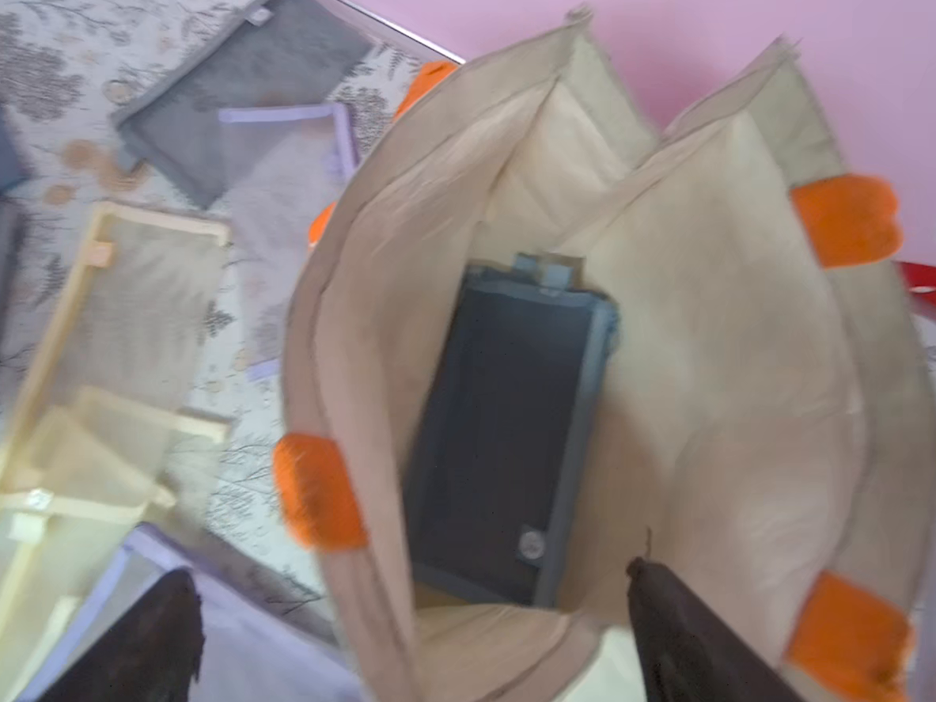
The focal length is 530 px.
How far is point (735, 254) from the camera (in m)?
0.281
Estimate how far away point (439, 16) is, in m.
0.524
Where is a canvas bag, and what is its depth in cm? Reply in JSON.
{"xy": [762, 462], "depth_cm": 25.6}
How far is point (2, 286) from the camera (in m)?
0.423
